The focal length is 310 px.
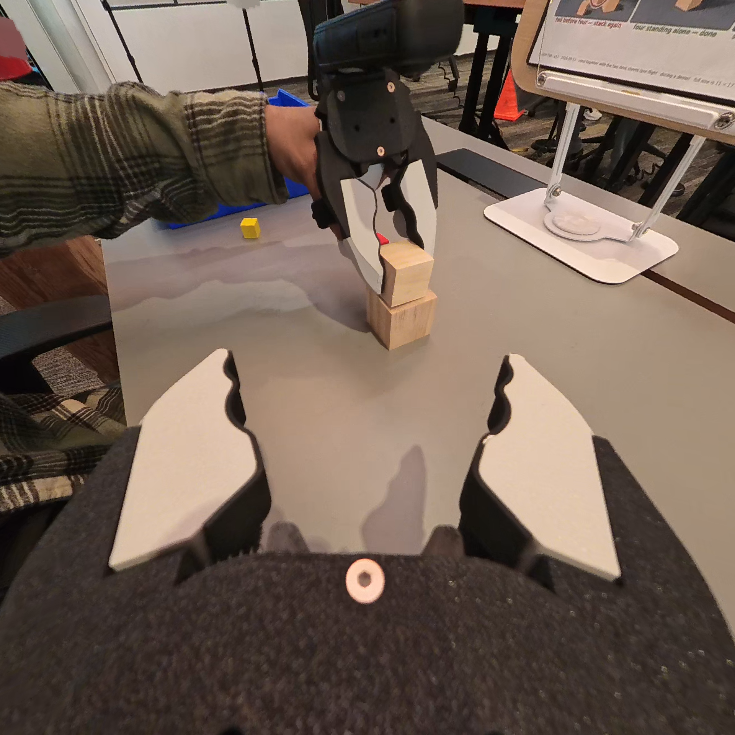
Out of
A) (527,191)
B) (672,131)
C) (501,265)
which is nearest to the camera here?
(501,265)

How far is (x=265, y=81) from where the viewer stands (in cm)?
391.3

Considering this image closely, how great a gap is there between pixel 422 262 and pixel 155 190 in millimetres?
241

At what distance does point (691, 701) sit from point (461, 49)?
6.262 metres

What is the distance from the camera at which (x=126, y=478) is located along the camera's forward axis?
6.8 centimetres

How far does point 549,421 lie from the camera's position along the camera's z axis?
3.41 inches

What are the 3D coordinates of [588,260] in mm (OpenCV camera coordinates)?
(287, -139, 401)

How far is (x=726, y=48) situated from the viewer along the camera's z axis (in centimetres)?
26.0

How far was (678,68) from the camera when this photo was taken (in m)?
0.284

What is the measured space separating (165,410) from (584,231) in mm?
536

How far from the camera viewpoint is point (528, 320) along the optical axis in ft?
1.119

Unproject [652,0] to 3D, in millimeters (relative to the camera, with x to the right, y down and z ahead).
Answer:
(263, -339, 285)

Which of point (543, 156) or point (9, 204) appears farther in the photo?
point (543, 156)

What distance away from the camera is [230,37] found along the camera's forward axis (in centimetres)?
353.6

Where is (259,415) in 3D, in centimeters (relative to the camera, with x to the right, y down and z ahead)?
(-9.6, 4.3, 27.5)

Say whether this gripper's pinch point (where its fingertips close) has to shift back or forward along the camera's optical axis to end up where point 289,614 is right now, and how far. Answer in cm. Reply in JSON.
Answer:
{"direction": "back", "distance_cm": 9.9}

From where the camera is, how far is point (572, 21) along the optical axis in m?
0.336

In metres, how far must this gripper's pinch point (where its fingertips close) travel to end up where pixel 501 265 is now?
0.337

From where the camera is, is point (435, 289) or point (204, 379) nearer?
point (204, 379)

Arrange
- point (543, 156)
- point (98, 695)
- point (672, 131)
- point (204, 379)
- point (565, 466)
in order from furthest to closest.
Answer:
point (672, 131)
point (543, 156)
point (204, 379)
point (565, 466)
point (98, 695)

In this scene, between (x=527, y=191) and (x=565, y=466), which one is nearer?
(x=565, y=466)

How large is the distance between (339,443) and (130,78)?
16.984 ft

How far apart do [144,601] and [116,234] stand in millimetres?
373

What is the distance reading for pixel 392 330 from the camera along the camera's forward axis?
0.296 meters

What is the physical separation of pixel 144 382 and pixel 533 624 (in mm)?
350

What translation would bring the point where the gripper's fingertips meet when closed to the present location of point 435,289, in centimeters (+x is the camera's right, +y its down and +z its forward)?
(8.2, -8.6, 23.3)

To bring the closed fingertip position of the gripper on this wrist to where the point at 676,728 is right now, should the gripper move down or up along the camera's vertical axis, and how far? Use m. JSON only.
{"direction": "down", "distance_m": 0.055}
